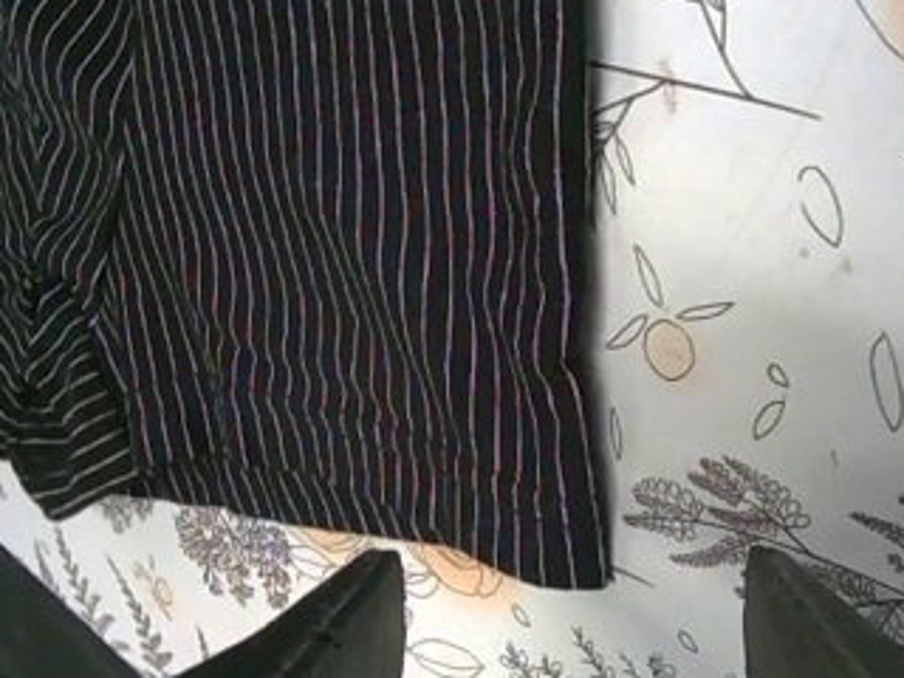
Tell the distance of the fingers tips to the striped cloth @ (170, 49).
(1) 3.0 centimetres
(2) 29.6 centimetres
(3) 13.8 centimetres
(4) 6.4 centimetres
3
